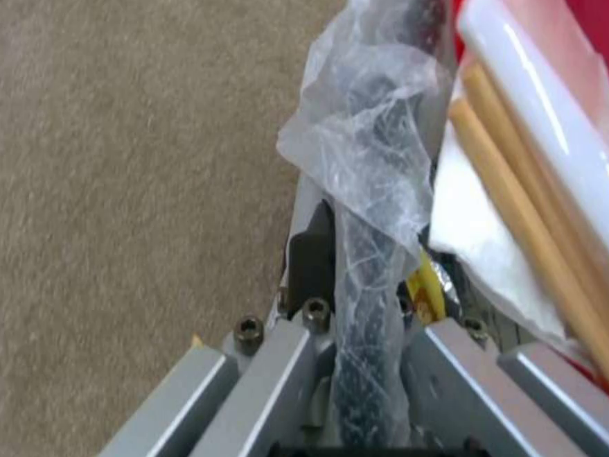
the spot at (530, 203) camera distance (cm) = 10
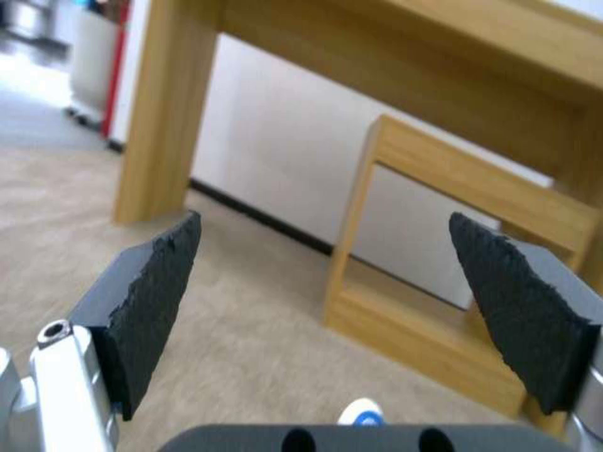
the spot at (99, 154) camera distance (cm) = 148
